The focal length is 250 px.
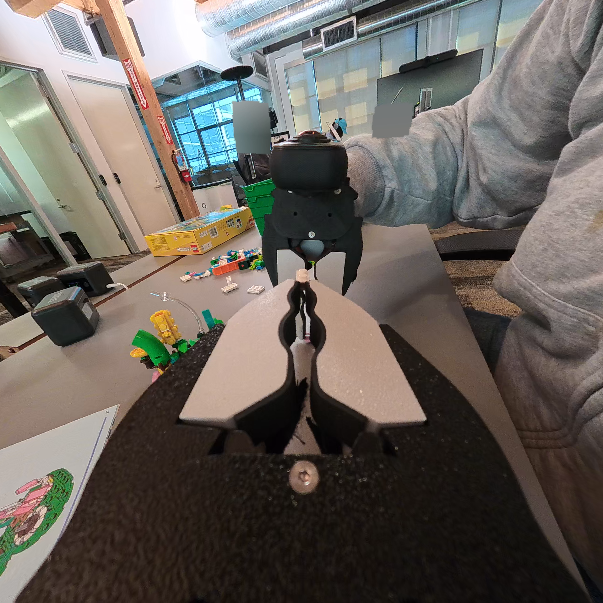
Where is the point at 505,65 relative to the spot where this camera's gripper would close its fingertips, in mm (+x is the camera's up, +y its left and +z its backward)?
(217, -195, -99)

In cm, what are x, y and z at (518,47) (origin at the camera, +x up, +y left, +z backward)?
(23.4, -20.0, -23.3)

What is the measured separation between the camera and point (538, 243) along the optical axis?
18.7 cm

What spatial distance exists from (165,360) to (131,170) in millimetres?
5296

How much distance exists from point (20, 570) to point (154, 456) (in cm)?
17.9

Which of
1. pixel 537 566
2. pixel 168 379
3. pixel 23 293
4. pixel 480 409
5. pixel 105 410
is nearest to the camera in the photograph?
pixel 537 566

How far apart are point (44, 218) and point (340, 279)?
4368mm

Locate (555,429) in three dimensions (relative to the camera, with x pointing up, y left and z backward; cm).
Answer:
(-10.0, -19.8, -19.8)

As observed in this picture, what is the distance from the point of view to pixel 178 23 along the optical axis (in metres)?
3.620

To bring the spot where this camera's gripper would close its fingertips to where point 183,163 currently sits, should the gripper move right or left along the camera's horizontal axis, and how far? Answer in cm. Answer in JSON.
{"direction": "left", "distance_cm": 157.8}

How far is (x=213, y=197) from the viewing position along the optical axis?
14.671 ft

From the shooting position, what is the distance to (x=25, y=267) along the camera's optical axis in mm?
4025

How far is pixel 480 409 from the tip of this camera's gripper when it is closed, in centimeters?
14.6

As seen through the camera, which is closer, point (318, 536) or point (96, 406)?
point (318, 536)

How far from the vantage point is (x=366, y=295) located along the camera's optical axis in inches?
12.74

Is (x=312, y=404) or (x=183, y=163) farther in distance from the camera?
(x=183, y=163)

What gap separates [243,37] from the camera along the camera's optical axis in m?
4.277

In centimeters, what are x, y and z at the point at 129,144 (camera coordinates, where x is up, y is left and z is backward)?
(258.9, 283.3, -417.5)

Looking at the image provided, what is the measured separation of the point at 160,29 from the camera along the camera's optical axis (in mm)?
3704

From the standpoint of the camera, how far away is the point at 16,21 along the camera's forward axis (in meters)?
2.889

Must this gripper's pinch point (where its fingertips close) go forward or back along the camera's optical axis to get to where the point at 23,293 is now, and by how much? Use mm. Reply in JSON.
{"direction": "forward", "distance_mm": 315}

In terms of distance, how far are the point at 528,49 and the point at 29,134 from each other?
5.584 meters

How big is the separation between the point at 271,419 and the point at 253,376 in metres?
0.013

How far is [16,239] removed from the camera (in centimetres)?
395.4

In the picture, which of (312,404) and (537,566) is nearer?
(537,566)

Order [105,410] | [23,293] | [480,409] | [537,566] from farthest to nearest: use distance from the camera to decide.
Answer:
1. [23,293]
2. [105,410]
3. [480,409]
4. [537,566]

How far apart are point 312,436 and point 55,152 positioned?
5366 millimetres
